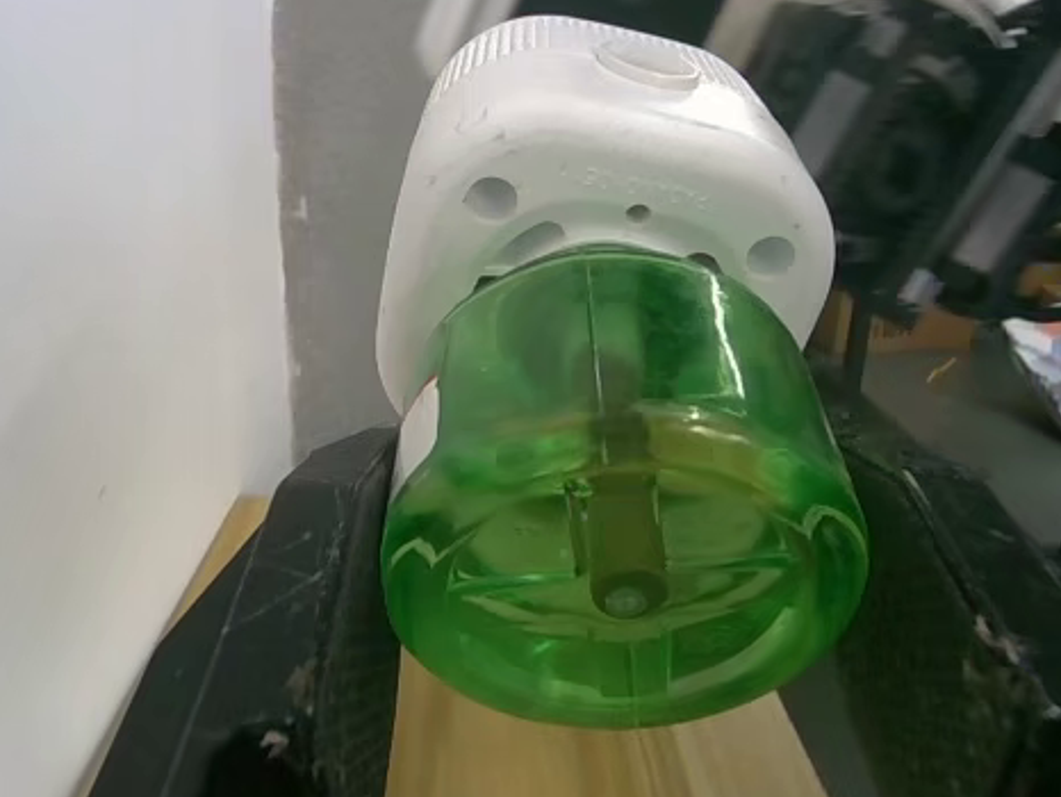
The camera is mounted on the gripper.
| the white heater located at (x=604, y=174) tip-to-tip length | 7.5 cm |
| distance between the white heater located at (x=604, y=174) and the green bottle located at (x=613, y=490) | 3.6 cm |
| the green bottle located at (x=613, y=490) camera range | 6.9 cm |
